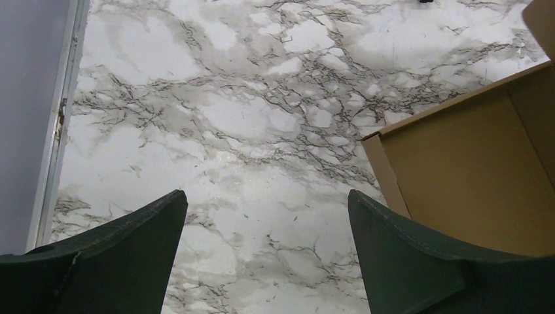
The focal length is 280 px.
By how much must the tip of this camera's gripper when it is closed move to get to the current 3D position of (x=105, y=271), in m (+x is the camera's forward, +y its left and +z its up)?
(-0.070, 0.042, -0.013)

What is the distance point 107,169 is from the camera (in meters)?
0.322

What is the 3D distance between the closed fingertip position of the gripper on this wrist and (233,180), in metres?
0.177

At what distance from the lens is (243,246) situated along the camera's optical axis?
0.315 meters

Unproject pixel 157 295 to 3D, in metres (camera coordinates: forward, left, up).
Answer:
(0.113, 0.049, -0.054)

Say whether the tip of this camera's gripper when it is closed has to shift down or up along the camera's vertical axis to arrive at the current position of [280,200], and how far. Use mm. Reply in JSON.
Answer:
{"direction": "down", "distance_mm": 26}

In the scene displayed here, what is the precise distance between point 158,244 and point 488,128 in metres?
0.359

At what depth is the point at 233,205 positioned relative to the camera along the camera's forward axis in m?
0.318

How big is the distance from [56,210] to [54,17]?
24.2 cm

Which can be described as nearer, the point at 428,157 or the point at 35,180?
the point at 428,157

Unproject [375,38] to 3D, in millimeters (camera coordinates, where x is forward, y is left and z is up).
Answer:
(331, -112, 143)

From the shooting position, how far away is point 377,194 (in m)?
0.318

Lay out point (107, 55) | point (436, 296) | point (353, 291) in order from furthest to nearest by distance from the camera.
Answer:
point (107, 55), point (353, 291), point (436, 296)

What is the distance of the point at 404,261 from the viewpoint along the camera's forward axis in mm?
84

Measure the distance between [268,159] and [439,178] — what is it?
0.193 metres

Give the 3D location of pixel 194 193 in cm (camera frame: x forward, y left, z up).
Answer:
(31.9, 9.6, -3.7)

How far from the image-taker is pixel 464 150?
12.50 inches

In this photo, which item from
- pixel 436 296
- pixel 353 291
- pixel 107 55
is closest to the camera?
pixel 436 296

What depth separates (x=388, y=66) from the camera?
0.328m

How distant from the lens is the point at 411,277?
0.079m

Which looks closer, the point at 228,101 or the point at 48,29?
the point at 228,101

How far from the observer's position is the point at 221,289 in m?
0.312

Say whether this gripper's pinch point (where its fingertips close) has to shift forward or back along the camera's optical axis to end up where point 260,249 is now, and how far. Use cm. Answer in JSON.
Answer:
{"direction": "forward", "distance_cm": 16.5}

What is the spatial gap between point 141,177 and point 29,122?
157 mm

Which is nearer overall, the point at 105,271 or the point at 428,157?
the point at 105,271

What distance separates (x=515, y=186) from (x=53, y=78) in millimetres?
567

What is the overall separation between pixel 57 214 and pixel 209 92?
0.729ft
